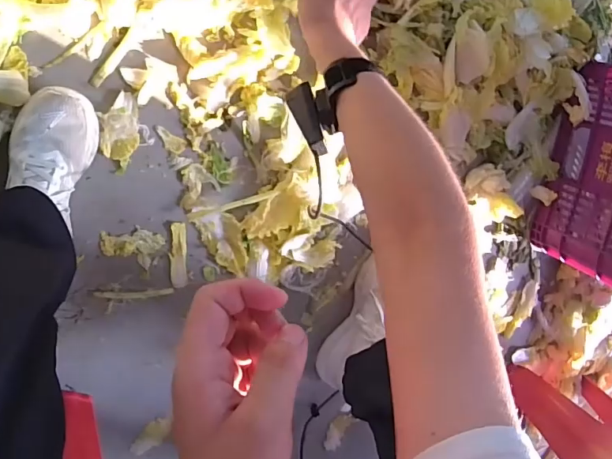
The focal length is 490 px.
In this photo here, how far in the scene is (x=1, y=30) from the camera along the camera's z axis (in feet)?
1.650

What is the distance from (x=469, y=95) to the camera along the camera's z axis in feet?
2.629

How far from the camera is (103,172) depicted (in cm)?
63.7

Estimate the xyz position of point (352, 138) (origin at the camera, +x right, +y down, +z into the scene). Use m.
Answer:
(0.043, -0.078, 0.423)

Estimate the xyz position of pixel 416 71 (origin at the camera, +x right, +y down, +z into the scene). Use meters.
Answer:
(0.196, -0.251, 0.770)

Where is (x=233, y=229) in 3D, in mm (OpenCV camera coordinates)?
(-109, 0, 726)

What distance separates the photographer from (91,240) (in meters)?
0.664

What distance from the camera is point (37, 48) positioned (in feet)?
1.829

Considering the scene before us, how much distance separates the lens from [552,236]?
2.988 feet

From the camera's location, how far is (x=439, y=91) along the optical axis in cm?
77.4

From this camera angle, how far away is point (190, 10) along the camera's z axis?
0.602 metres

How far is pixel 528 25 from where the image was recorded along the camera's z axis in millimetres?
713
